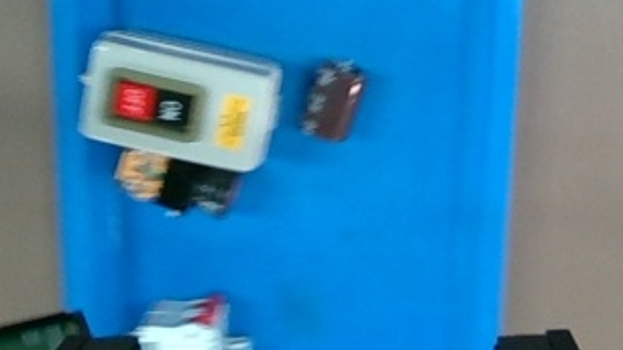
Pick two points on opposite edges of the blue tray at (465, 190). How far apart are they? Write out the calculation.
Real size: about 26.4 cm
Opposite edges: (57, 182), (509, 197)
Size in pixels = sqrt((509 - 57)^2 + (197 - 182)^2) = 452 px
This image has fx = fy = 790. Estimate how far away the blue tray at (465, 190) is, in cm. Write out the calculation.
Distance from the camera = focal length * real size / size in pixels = 790 * 26.4 / 452 = 46.1 cm
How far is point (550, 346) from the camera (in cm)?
13.5
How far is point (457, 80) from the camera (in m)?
0.47
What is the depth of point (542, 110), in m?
0.48
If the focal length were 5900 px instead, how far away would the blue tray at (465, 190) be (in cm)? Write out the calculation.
Distance from the camera = focal length * real size / size in pixels = 5900 * 26.4 / 452 = 344.6 cm
